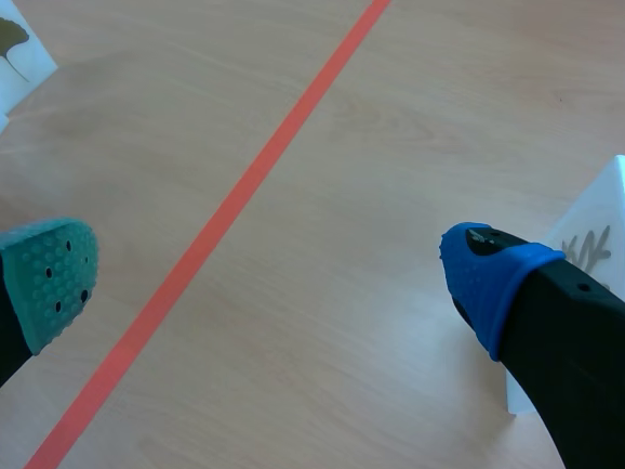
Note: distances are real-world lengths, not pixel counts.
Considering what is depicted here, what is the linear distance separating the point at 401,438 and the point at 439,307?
97mm

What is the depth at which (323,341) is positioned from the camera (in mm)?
313

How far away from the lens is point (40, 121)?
452mm

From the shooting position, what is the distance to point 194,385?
0.304m

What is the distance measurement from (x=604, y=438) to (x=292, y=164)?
350 mm

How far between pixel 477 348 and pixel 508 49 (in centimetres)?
33.3

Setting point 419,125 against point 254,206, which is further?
point 419,125

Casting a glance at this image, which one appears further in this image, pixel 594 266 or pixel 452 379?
pixel 452 379

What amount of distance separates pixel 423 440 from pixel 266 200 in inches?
8.81

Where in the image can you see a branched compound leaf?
[603, 231]

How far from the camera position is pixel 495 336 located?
0.094 meters

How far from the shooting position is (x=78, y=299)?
10.1cm

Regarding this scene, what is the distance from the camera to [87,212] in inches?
15.21

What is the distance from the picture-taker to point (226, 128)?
0.425 meters

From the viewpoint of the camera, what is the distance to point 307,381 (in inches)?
11.82

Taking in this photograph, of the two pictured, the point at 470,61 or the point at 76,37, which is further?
the point at 76,37

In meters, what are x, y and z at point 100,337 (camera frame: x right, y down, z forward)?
(-0.165, 0.080, 0.326)

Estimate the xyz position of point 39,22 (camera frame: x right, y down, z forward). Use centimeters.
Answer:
(-36.3, -28.2, 54.8)
